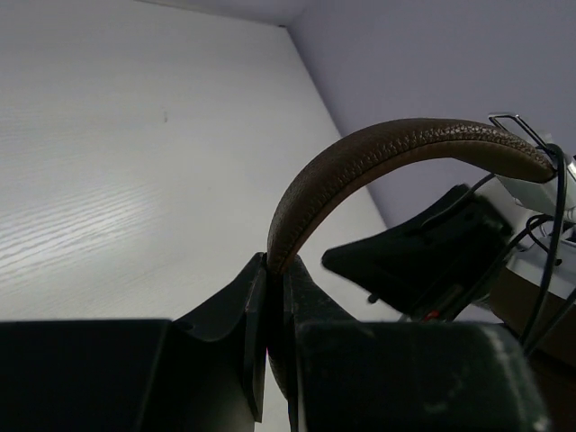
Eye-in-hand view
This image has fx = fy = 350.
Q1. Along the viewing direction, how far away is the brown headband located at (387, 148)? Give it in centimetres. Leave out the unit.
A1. 11.1

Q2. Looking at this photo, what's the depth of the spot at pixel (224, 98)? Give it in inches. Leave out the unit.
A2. 23.1

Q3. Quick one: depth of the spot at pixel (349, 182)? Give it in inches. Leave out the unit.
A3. 4.4

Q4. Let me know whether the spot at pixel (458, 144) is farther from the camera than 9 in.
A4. No.

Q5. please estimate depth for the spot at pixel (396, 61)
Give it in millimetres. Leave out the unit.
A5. 736

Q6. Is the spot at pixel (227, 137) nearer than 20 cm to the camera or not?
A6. No.

